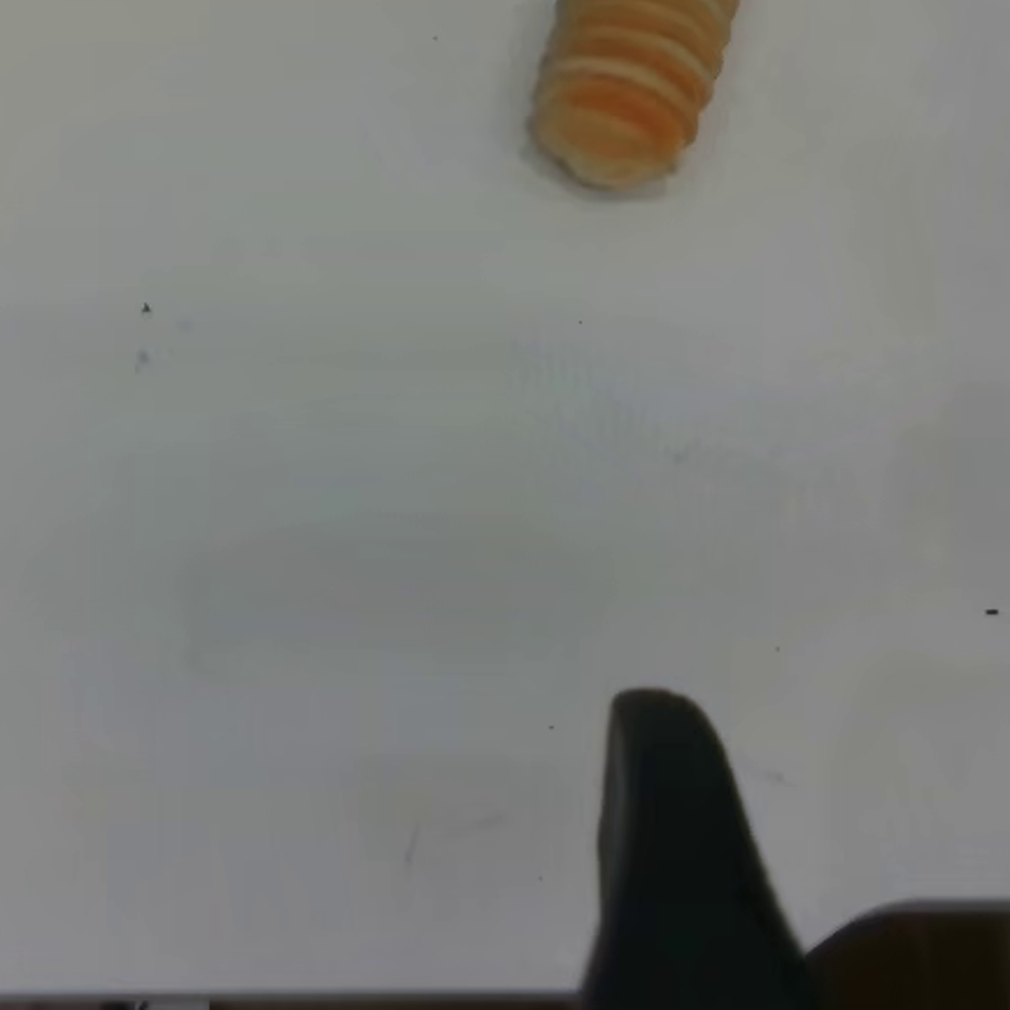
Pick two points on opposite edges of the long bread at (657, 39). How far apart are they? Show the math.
Real size ≈ 6.3 cm
Edges: (557, 12), (723, 58)
Size in the image = √((723 − 557)² + (58 − 12)²) = 172 px
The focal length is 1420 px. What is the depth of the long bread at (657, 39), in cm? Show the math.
Distance = focal length × real size / size in the image = 1420 × 6.3 / 172 = 52.0 cm
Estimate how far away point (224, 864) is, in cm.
42.2
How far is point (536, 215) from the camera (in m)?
0.529
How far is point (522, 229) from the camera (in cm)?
52.6
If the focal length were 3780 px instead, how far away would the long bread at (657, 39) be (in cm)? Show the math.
Distance = focal length × real size / size in the image = 3780 × 6.3 / 172 = 138.5 cm
